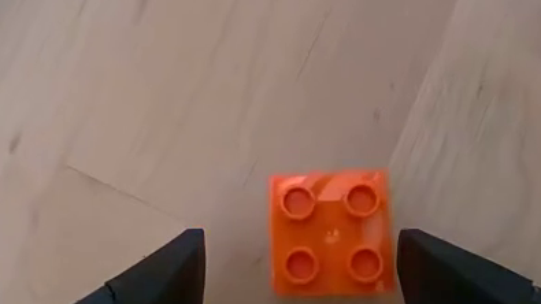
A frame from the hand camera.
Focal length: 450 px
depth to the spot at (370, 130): 136 mm
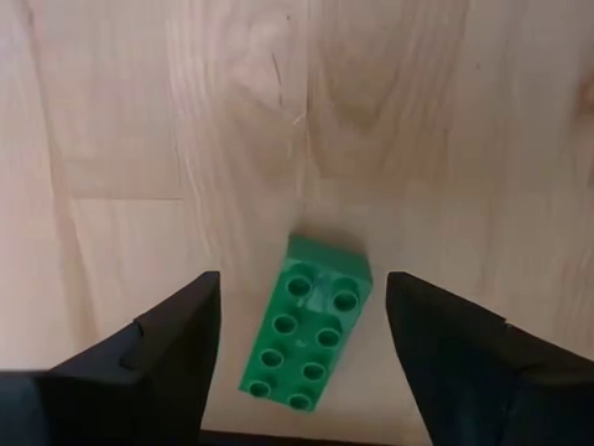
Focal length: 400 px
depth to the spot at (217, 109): 135 mm
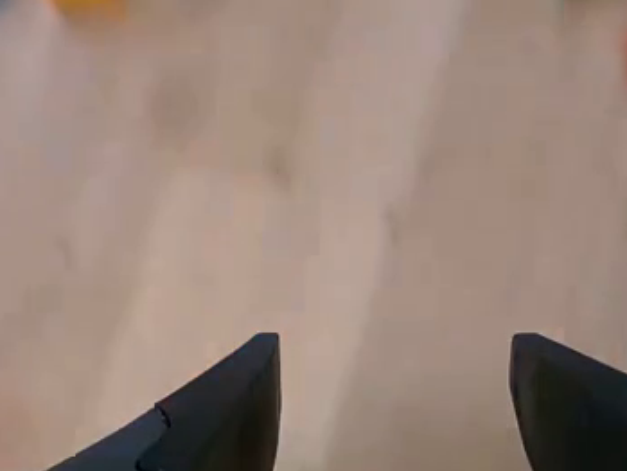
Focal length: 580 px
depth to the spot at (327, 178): 225 mm
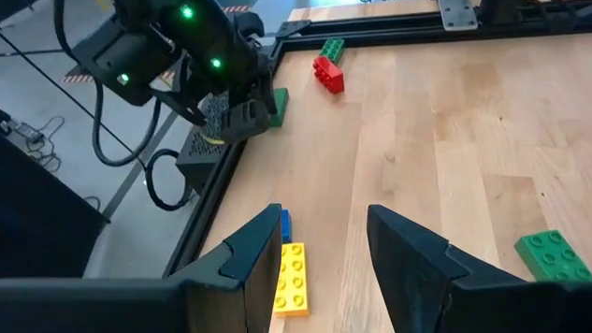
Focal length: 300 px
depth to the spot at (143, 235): 1415 mm
